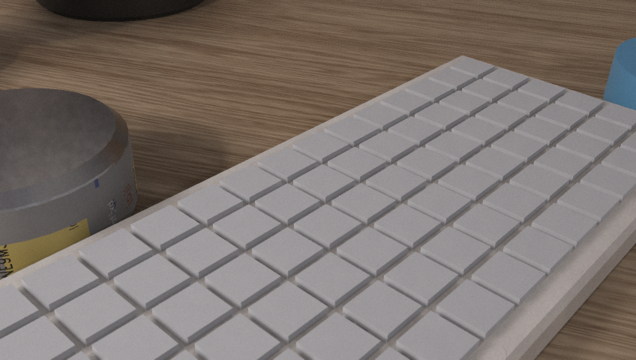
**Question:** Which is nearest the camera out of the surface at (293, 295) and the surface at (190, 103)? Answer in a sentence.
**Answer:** That's the surface at (293, 295).

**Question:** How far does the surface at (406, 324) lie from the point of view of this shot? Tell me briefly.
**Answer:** About 19.0 centimetres.

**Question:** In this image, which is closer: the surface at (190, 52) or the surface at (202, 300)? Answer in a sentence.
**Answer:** The nearer one is the surface at (202, 300).

